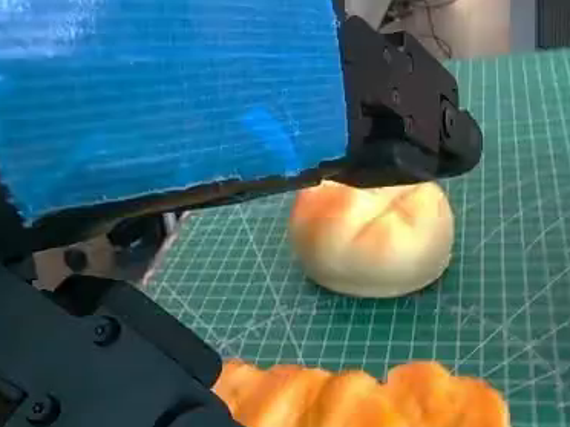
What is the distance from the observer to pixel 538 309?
9.52 inches

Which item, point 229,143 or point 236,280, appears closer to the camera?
point 229,143

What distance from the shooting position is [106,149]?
0.214 feet

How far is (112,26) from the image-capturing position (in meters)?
0.065

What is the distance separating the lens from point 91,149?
2.53 inches

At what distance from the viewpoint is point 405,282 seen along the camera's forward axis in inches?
10.05

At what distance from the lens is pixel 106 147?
0.065 m

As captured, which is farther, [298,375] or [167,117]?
[298,375]

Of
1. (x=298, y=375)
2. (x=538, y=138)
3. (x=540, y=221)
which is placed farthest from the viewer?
(x=538, y=138)

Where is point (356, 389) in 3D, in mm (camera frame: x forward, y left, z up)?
(173, -21, -52)

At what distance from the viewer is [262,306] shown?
28.5 cm

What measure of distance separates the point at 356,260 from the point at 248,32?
186mm

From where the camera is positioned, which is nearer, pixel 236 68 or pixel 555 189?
pixel 236 68

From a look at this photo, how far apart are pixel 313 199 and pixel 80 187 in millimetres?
211

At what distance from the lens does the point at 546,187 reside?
1.010ft

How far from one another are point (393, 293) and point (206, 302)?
9.4cm

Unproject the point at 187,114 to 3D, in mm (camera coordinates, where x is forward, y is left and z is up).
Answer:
(71, 11, 11)

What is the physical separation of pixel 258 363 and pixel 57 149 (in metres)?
0.207

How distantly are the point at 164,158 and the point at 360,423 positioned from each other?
12.0 cm

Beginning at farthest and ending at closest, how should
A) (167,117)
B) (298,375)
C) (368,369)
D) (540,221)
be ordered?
(540,221), (368,369), (298,375), (167,117)

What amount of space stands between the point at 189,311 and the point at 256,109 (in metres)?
0.230

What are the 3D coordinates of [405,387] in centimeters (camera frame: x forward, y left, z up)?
(17.4, -3.6, -5.2)

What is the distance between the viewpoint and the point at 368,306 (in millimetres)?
268
